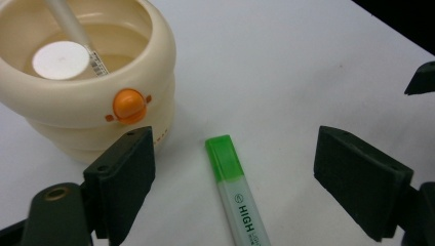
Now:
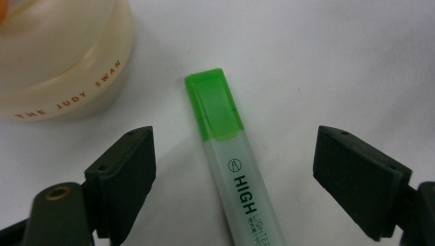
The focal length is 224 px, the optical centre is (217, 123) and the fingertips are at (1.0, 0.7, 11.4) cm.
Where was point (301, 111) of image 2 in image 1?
[282, 163]
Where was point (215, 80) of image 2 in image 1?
[226, 142]
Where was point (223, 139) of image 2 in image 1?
[231, 181]
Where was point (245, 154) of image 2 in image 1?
[245, 191]
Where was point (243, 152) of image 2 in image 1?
[244, 189]
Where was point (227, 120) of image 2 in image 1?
[233, 168]
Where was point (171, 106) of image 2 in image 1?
[197, 163]
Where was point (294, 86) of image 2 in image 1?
[277, 146]
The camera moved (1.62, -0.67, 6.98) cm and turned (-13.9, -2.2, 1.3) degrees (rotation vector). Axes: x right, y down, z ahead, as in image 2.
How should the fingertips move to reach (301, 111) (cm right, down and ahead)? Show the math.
In image 1: (282, 163)
Lens distortion: small
Corrected for the turn = (282, 163) rotated by (13.9, 2.2, -1.3) degrees = (291, 107)
Parallax in x = 291 − 301 = -10 px
Pixels from centre = 291 − 217 = 74 px
Depth = (focal length × move right − pixels from centre × move ahead) ÷ parallax = (224 × 1.62 − 74 × 6.98) ÷ (-10) = (362.88 − 516.52) ÷ (-10) = -153.64 ÷ (-10) = 15.4 cm
Right of the camera = (x − centre x) × depth ÷ focal length = (301 − 217) × 15.4 ÷ 224 = 5.8 cm
Down from the camera = (y − centre y) × depth ÷ focal length = (111 − 123) × 15.4 ÷ 224 = -0.8 cm
From the fingertips = (right, down, depth) − fingertips = (5.8, -0.8, 15.4) − (1.0, 0.7, 11.4) = (4.8, -1.5, 4.0) cm
Between the fingers? no
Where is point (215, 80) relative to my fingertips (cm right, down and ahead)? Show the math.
In image 1: (226, 142)
Lens distortion: small, but there's too little parallax to triangulate reliably
Estimated depth ≈ 12.9 cm
Right of the camera = (x − centre x) × depth ÷ focal length = (215 − 217) × 12.9 ÷ 224 = -0.1 cm
Down from the camera = (y − centre y) × depth ÷ focal length = (80 − 123) × 12.9 ÷ 224 = -2.5 cm
From the fingertips = (right, down, depth) − fingertips = (-0.1, -2.5, 12.9) − (1.0, 0.7, 11.4) = (-1.1, -3.2, 1.5) cm
Between the fingers? no
